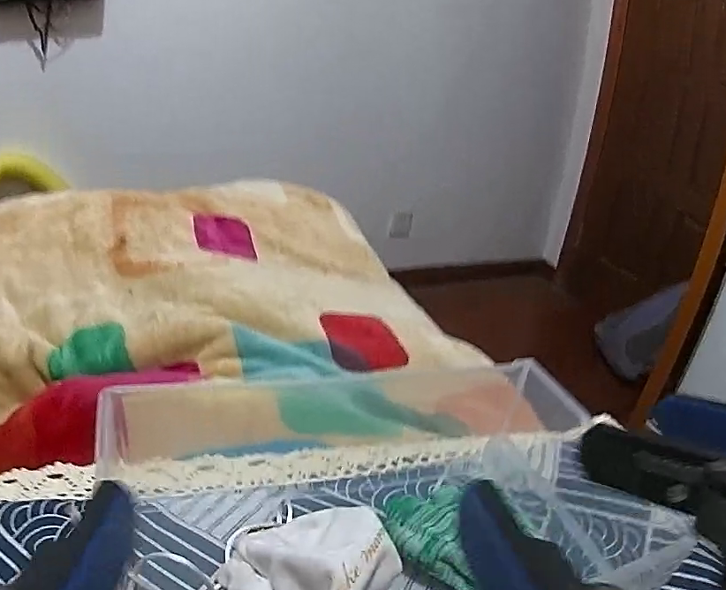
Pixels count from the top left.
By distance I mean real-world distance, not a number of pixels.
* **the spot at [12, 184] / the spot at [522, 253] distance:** 200cm
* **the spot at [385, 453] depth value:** 34cm
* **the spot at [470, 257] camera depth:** 221cm
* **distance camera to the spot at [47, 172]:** 122cm
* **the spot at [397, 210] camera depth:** 190cm
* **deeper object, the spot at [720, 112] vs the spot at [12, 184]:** The spot at [720, 112]
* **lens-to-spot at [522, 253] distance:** 237cm
